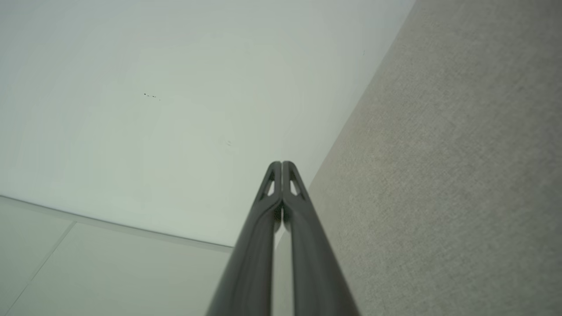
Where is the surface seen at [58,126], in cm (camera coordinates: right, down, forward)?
(-70.0, -8.8, 64.5)

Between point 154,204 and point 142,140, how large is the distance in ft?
0.955

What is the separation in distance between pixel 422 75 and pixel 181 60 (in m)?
0.558

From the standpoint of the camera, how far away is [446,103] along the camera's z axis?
0.190 meters

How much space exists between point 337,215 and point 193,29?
0.537 metres

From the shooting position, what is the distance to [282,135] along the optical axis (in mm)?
675

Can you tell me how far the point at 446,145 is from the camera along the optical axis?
178mm

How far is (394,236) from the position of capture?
20.5 centimetres

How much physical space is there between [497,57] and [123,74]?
2.501ft

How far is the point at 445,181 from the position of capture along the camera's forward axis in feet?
0.558

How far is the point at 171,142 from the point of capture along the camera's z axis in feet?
2.342

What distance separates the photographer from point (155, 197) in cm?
82.1

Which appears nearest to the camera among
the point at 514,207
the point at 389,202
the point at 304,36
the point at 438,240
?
the point at 514,207

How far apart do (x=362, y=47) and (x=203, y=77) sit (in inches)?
16.50

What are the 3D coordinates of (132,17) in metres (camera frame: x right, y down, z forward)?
(-0.364, -0.336, 0.509)

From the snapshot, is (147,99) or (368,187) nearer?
(368,187)

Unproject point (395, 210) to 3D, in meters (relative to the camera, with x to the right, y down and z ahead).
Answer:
(0.115, 0.055, 0.213)

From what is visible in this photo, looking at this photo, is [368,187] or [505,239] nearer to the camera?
[505,239]

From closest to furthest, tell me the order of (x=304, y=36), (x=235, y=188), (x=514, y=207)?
(x=514, y=207)
(x=304, y=36)
(x=235, y=188)

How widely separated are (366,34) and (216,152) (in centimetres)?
55.3

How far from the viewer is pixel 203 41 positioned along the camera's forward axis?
1.753 feet

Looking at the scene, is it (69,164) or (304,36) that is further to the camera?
(69,164)

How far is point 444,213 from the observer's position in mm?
165
